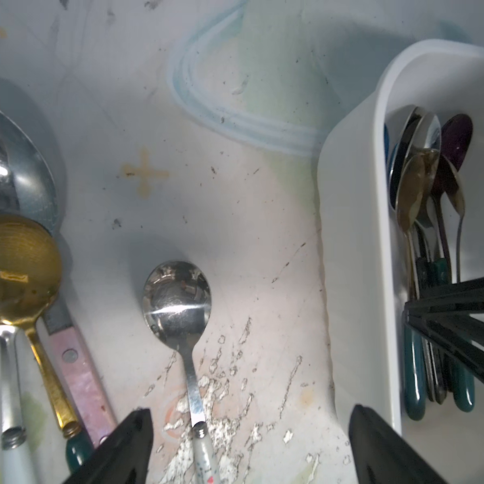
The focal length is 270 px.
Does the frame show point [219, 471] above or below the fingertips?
below
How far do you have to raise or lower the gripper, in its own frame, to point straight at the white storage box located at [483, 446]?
11.5 cm down
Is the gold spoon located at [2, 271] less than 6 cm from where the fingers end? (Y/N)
N
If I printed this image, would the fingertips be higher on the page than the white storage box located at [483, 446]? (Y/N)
Y
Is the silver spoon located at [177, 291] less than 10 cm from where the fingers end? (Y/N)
Y
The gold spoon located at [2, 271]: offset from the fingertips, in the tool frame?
10.6 cm left, 3.0 cm up and 3.7 cm forward
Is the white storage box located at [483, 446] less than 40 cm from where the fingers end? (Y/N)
Y
